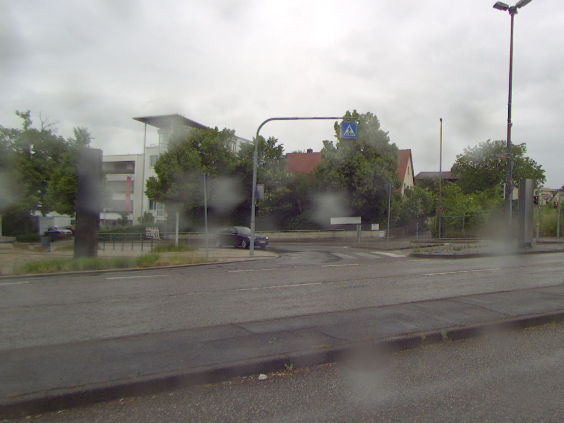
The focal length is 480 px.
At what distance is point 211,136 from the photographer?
49.3 metres

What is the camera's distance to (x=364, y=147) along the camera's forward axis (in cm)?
4272

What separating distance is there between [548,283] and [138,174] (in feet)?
250

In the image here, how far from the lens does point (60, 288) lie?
9.30 meters

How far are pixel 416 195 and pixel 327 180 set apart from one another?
10521mm

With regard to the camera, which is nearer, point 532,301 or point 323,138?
point 532,301

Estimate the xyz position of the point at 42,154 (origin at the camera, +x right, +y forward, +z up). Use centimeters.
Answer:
(-2834, 5926, 654)

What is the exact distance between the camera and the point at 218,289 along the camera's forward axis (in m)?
9.04

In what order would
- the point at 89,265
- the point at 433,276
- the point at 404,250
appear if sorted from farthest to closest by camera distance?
the point at 404,250
the point at 89,265
the point at 433,276

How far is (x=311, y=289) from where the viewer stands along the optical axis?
882 cm

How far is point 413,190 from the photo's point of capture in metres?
49.0

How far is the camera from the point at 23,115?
59608 mm

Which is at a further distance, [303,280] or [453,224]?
[453,224]

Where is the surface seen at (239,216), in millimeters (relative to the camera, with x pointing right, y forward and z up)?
(-4260, 49677, -534)

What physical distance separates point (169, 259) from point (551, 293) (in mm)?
10754

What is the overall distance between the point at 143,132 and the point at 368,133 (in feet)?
130

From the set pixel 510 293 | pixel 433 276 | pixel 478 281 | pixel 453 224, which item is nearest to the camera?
pixel 510 293

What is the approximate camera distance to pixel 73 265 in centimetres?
1339

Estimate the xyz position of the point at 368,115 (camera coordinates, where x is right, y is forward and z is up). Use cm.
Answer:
(800, 4380, 849)

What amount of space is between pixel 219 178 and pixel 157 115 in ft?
81.3

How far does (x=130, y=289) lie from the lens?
29.8 ft

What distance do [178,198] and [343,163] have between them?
60.2ft

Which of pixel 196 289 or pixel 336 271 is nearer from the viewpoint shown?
pixel 196 289
